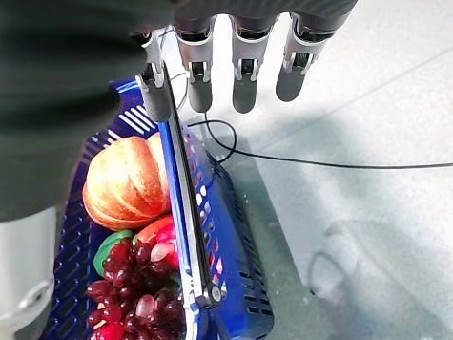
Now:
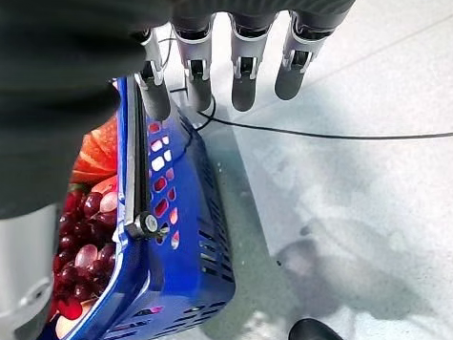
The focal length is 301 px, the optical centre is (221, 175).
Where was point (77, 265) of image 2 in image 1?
[138, 314]
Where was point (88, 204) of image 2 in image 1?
[139, 255]
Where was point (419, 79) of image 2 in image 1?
[432, 108]
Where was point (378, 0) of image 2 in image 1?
[386, 31]
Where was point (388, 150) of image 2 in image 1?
[408, 179]
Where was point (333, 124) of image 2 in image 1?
[352, 154]
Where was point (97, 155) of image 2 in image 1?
[144, 208]
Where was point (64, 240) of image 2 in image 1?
[123, 290]
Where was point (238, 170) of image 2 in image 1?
[264, 201]
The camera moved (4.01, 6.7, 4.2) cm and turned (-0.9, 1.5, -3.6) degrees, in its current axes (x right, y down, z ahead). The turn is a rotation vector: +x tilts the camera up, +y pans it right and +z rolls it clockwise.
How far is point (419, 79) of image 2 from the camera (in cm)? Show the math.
In image 1: (432, 108)
Lens distortion: small
Corrected for the turn = (432, 108) rotated by (0.9, -1.5, 3.6) degrees = (425, 117)
Parallax in y = 117 − 79 = 38 px
Pixels from centre = 117 − 175 = -58 px
Depth = (focal length × move down − pixels from centre × move ahead) / parallax = (301 × 6.7 − (-58) × 4.2) / 38 = (2016.7 − (-243.6)) / 38 = 2260.3 / 38 = 59.5 cm
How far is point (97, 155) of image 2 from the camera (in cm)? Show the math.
In image 1: (144, 208)
Lens distortion: small
Corrected for the turn = (144, 208) rotated by (0.9, -1.5, 3.6) degrees = (134, 198)
Parallax in y = 198 − 155 = 43 px
Pixels from centre = 198 − 175 = 23 px
Depth = (focal length × move down − pixels from centre × move ahead) / parallax = (301 × 6.7 − 23 × 4.2) / 43 = (2016.7 − 96.6) / 43 = 1920.1 / 43 = 44.7 cm
